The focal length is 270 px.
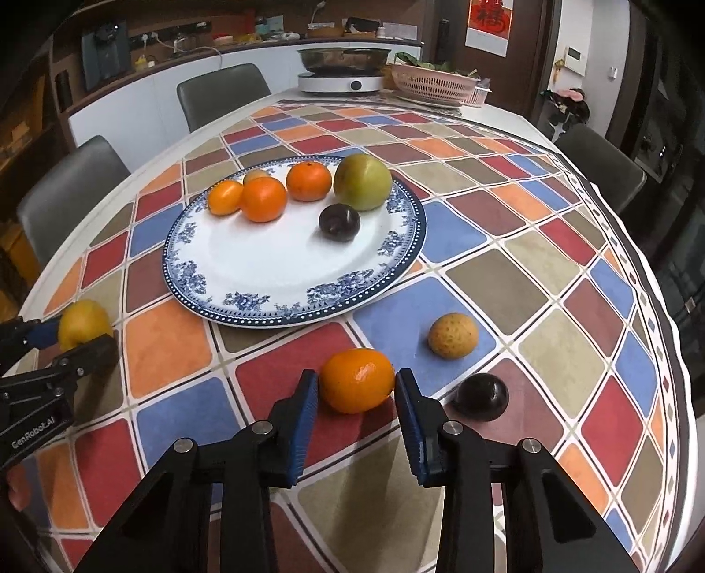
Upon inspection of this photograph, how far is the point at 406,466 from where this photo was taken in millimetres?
112

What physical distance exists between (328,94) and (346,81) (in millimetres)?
67

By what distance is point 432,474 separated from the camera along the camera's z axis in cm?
6.3

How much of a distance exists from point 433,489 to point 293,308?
121 mm

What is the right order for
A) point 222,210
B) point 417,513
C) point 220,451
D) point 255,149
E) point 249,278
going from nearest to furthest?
point 220,451, point 417,513, point 249,278, point 222,210, point 255,149

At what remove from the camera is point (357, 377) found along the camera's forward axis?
0.11 metres

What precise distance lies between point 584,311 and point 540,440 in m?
0.13

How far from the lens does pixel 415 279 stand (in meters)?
0.18

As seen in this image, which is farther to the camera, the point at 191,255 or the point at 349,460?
the point at 191,255

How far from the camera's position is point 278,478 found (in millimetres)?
61

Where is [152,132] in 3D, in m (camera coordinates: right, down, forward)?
(-0.779, -0.656, 0.656)

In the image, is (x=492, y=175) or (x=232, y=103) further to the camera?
(x=232, y=103)

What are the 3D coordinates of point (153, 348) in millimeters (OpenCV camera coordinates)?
(-134, 30, 142)

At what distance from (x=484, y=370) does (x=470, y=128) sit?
52.9cm

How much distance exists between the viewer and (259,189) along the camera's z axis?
7.53 inches

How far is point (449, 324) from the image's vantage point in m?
0.14

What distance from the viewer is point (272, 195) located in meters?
0.19

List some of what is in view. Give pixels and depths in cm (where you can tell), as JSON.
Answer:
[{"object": "pan", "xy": [343, 60]}, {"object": "green apple", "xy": [361, 181], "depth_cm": 19.1}, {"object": "dark plum", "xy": [481, 395], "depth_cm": 11.4}, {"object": "small speckled brown fruit", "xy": [453, 335], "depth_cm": 13.4}, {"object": "orange tangerine", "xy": [355, 379], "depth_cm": 11.1}, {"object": "pink basket", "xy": [433, 83], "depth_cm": 45.7}]
